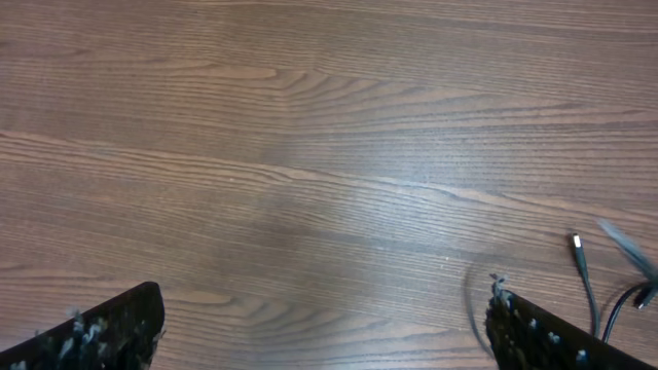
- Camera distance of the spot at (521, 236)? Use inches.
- 15.3 in, roughly.
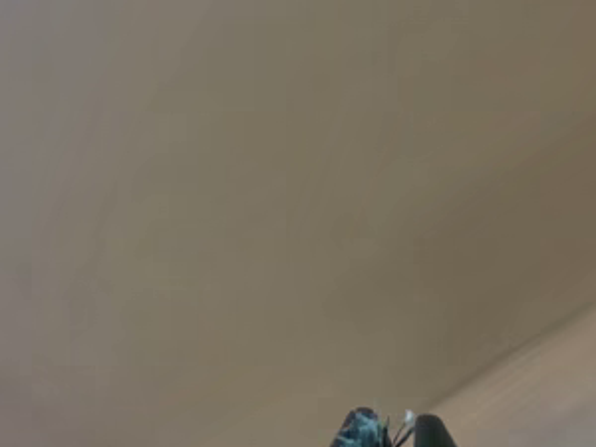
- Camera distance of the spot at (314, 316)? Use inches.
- 21.8 in, roughly.
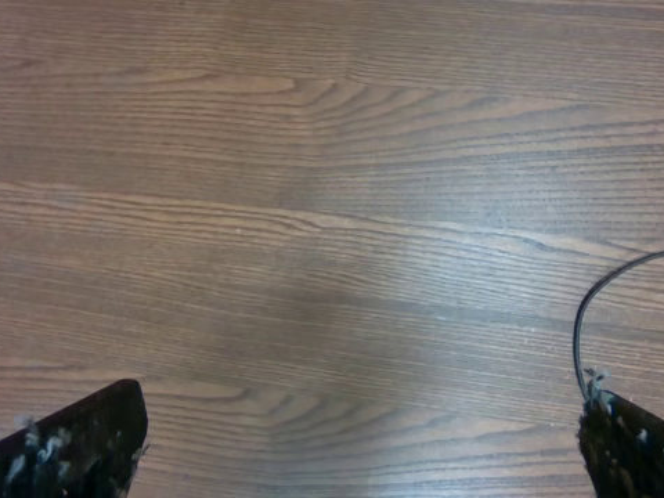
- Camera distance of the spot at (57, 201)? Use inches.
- 17.6 in, roughly.
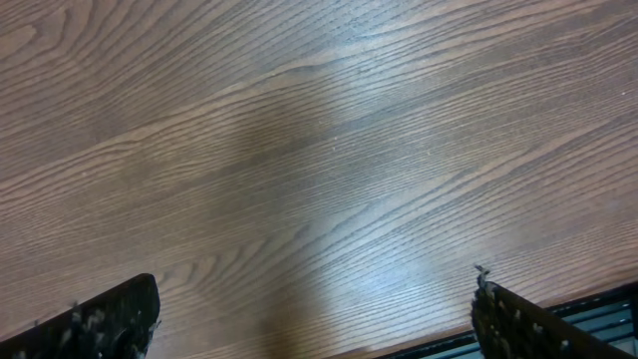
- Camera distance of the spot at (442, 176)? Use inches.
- 13.6 in, roughly.
